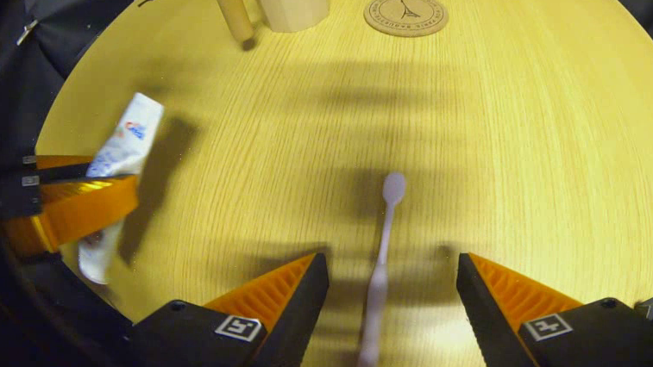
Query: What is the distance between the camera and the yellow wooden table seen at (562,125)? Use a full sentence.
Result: Seen from the camera, the yellow wooden table seen at (562,125) lies at a depth of 16.3 cm.
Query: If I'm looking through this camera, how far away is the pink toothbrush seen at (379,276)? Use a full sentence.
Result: From where the picture was taken, the pink toothbrush seen at (379,276) is about 16.1 cm away.
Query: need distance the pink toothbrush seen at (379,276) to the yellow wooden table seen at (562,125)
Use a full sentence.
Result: The segment joining the pink toothbrush seen at (379,276) and the yellow wooden table seen at (562,125) has a length of 19.8 cm.
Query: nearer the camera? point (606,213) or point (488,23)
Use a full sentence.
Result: Depth-wise, of point (606,213) and point (488,23), the nearer is point (606,213).
